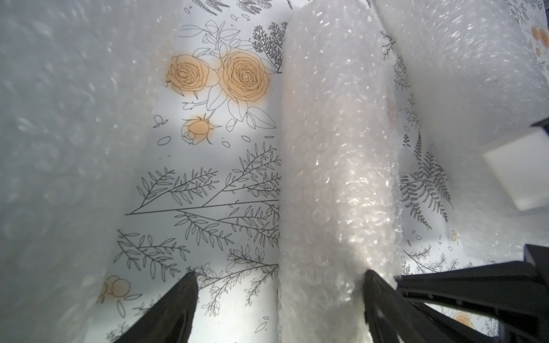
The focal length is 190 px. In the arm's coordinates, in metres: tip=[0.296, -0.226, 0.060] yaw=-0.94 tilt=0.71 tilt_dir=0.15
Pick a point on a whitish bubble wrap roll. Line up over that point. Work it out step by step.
Whitish bubble wrap roll: at (479, 82)
Where the gripper would land: (252, 254)
Error right in the picture ≈ 0.178 m
Error up in the picture ≈ 0.127 m
Picture right, in the arm's axes = (cos(yaw), sin(yaw)) = (cos(-0.94), sin(-0.94)) = (0.590, -0.808)
Picture up, in the arm's axes = (-sin(yaw), cos(yaw)) = (0.808, 0.590)
Move = error right × picture right + error up × picture up = 0.178 × (0.590, -0.808) + 0.127 × (0.808, 0.590) = (0.208, -0.069) m
New position = tip + move = (0.296, -0.226) + (0.208, -0.069) = (0.504, -0.295) m
Distance to move = √(0.208² + (-0.069)²) = 0.219 m
Already lined up (within 0.02 m)? 0.219 ≥ 0.02, so no
